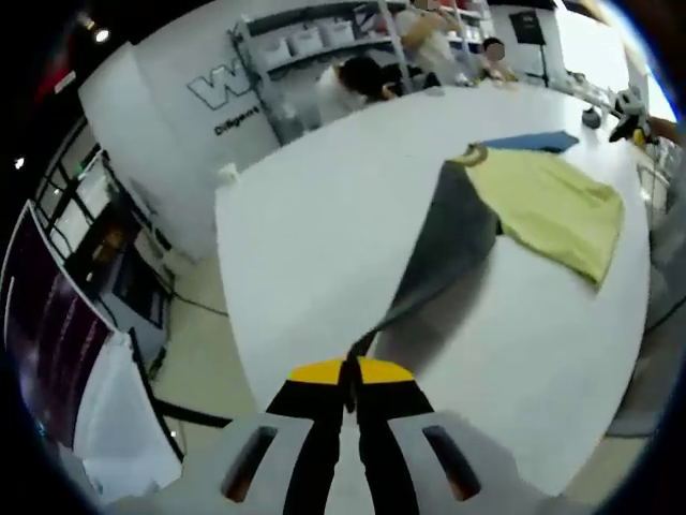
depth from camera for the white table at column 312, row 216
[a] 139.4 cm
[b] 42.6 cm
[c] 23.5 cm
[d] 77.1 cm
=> [b]
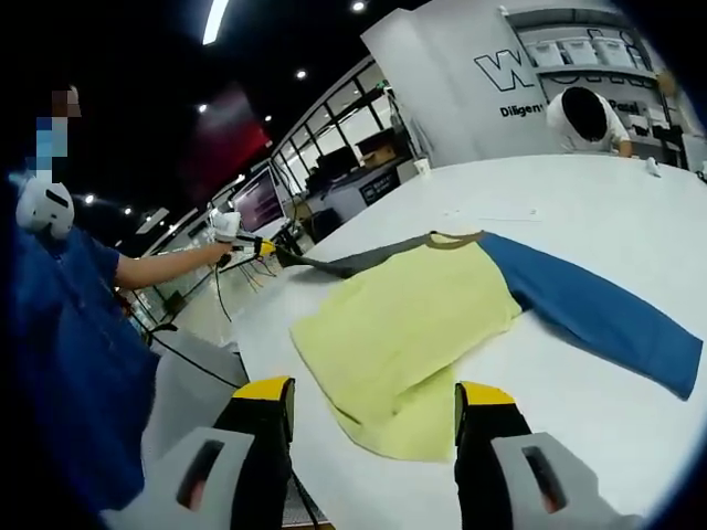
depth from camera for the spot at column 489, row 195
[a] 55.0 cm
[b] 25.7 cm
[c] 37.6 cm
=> [a]
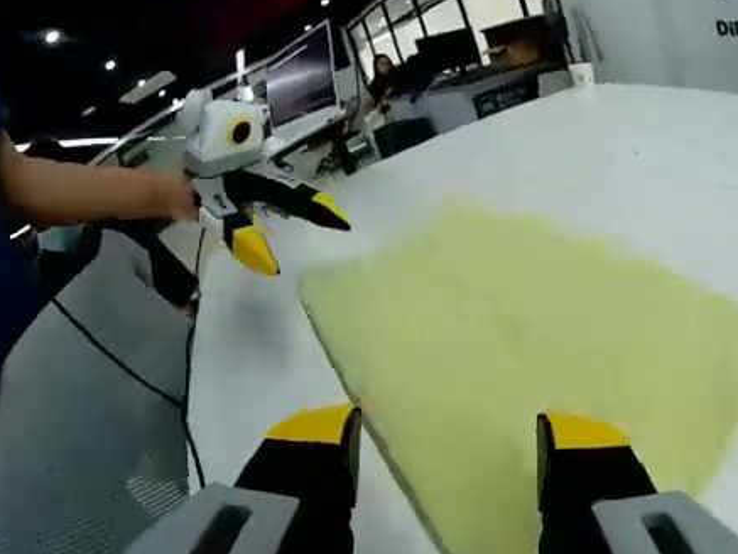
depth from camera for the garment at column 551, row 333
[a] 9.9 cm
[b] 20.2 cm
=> [b]
